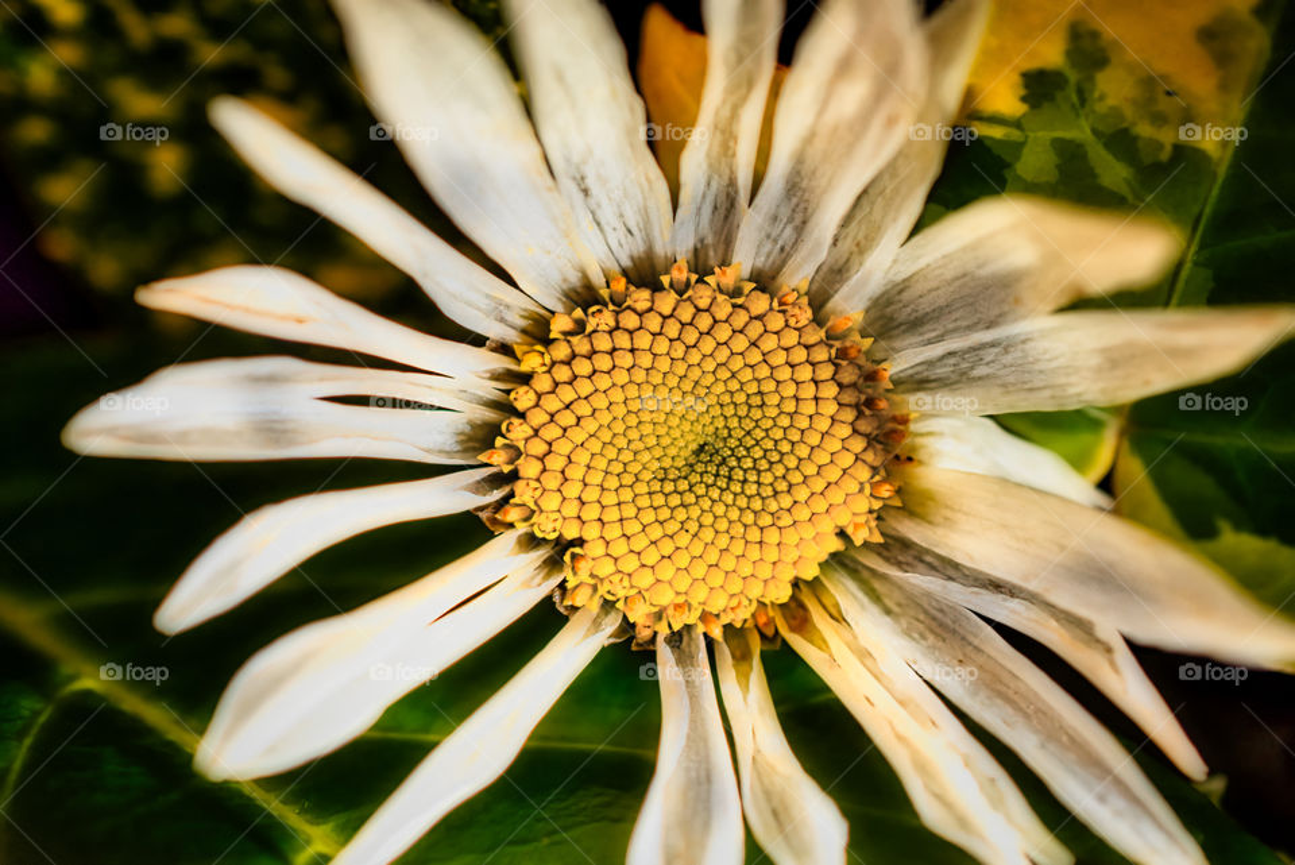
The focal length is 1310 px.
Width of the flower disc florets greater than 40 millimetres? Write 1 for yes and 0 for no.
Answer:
0
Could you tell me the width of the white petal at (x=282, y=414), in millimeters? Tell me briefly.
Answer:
Approximately 5 millimetres.
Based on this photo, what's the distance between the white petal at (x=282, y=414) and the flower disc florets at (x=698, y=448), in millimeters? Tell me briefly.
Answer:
About 22 millimetres, straight-line.
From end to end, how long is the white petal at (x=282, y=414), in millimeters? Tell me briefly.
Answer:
Looks like 20 millimetres.
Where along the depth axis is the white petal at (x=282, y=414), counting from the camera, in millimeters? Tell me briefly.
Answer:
Approximately 61 millimetres.
